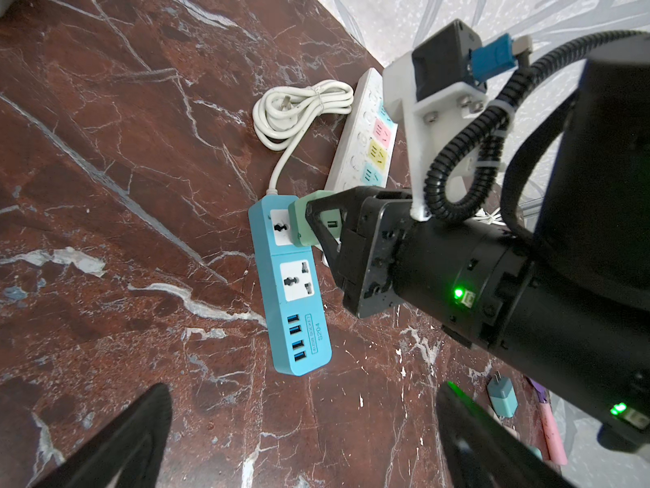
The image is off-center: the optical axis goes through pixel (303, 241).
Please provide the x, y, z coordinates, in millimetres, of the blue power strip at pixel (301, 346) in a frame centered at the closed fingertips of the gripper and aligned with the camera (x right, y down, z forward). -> -2, 38, 156
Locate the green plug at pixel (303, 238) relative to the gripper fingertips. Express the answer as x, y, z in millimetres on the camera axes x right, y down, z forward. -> 1, -55, 166
